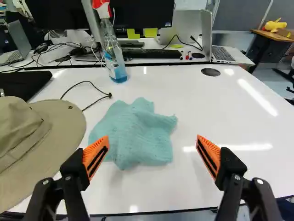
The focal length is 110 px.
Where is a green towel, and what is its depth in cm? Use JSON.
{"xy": [135, 133], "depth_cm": 22.3}
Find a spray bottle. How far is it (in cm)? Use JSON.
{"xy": [113, 57], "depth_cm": 38.8}
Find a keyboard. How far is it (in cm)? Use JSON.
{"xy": [151, 53], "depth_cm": 65.3}
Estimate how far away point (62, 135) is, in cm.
26.0
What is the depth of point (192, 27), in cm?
71.1
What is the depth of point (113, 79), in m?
0.465
